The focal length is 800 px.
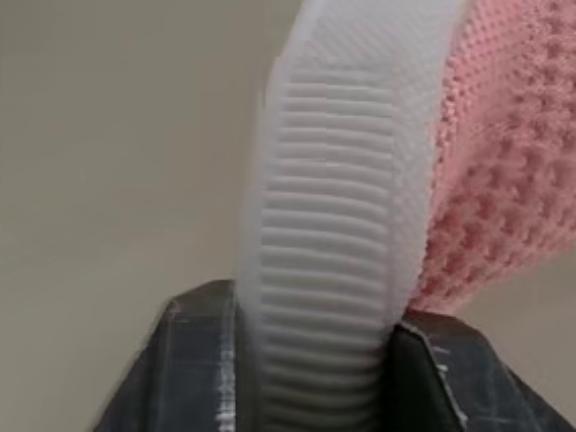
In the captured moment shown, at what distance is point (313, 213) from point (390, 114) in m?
0.016

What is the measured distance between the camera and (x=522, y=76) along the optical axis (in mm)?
121

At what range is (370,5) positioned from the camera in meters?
0.104

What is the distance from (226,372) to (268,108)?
3.6 cm

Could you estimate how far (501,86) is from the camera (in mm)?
120

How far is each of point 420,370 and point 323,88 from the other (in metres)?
0.036

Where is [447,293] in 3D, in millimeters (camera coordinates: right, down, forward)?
(23, 11, 119)

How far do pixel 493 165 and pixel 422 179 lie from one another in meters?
0.027

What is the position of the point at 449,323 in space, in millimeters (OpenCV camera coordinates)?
(18, 12, 90)

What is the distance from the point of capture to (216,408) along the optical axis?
2.86 inches

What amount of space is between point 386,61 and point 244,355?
4.0 cm

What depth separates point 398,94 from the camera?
0.320 ft

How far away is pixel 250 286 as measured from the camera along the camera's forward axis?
91 millimetres

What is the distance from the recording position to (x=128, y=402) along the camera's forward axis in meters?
0.075

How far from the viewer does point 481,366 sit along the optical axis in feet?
0.262

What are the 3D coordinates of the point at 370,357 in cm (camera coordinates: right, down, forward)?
(0.9, 1.6, 9.0)

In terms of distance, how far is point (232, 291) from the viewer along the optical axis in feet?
0.305
